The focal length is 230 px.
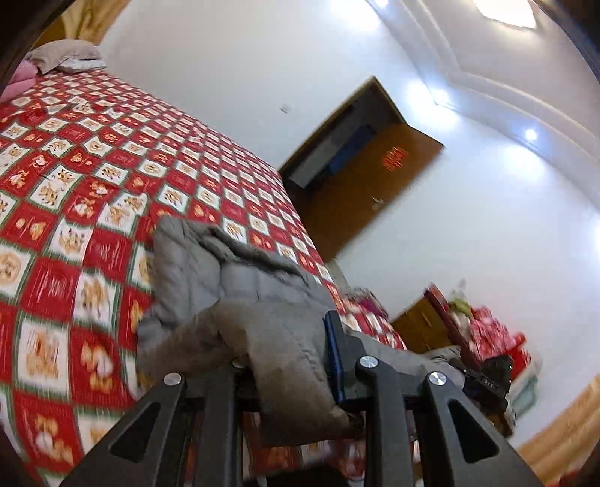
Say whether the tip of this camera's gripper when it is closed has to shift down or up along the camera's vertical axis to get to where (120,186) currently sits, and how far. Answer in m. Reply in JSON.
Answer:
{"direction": "up", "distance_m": 0.189}

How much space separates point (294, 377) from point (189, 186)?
63.9cm

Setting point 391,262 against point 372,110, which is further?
point 372,110

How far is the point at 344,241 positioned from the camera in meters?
2.633

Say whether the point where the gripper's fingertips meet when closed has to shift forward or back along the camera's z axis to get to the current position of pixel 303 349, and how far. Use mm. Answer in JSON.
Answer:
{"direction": "back", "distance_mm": 44}

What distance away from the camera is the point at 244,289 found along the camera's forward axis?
0.414m

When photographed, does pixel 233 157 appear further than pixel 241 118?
No

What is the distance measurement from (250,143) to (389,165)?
161.0cm

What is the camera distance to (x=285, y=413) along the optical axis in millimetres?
69

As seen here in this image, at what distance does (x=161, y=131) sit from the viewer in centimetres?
68.3

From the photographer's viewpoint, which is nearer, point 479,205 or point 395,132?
point 479,205

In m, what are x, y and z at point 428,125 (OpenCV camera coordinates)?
(1.672, -1.752, 2.368)

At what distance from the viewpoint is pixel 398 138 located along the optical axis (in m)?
2.458

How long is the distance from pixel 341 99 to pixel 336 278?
2045mm

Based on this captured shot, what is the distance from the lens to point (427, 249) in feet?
6.326

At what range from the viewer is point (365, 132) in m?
2.915

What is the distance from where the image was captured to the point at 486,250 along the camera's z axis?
149.6cm

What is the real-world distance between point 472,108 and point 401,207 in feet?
5.607

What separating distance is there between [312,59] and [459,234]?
2.222 metres

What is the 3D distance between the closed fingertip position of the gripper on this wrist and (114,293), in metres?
0.277

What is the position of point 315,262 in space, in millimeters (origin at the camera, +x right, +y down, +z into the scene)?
(52, 18, 872)

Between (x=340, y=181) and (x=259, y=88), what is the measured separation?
1619 millimetres

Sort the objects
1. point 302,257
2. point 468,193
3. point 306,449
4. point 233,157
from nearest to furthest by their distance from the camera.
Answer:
point 306,449, point 302,257, point 233,157, point 468,193

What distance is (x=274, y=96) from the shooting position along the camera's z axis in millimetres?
1901

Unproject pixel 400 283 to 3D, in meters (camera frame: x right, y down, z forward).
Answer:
(0.922, 0.242, 2.018)

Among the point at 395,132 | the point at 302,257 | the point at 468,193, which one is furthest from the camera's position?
the point at 395,132

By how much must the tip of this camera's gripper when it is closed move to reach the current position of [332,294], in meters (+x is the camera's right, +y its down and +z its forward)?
(0.102, 0.089, 0.622)
